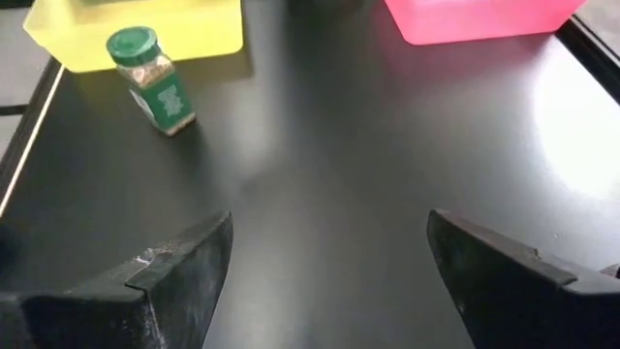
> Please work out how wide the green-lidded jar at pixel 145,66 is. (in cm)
4.9cm
